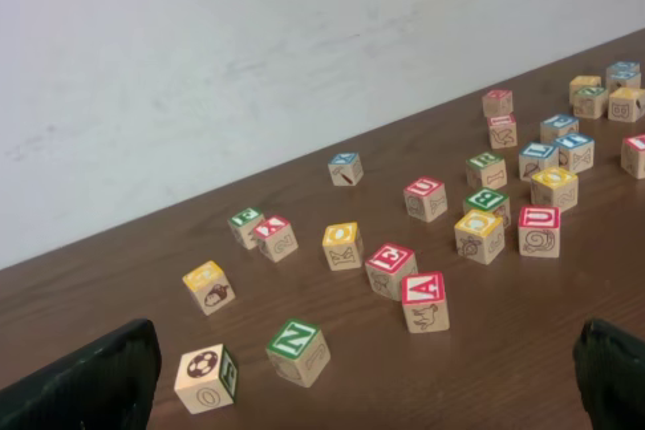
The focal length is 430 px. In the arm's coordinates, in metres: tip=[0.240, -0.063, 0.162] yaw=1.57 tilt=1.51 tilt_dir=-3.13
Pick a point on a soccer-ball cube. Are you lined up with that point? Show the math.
Soccer-ball cube: at (206, 377)
Spot straight below the gripper: below the image
Offset right in the image ≈ -0.135 m
Offset up in the image ≈ 0.119 m
Image right, in the arm's axes = (cos(yaw), sin(yaw)) = (cos(1.57), sin(1.57)) = (0.001, 1.000)
Image up, in the arm's axes = (-sin(yaw), cos(yaw)) = (-1.000, 0.001)
Move = offset right * image right + offset up * image up = -0.135 * (0.001, 1.000) + 0.119 * (-1.000, 0.001) = (-0.119, -0.135) m
Target = tip + move = (0.240, -0.063) + (-0.119, -0.135) = (0.121, -0.198) m
Length of the move = sqrt((-0.119)^2 + (-0.135)^2) = 0.180 m
Lined up (within 0.02 m)? 0.180 >= 0.02, so no
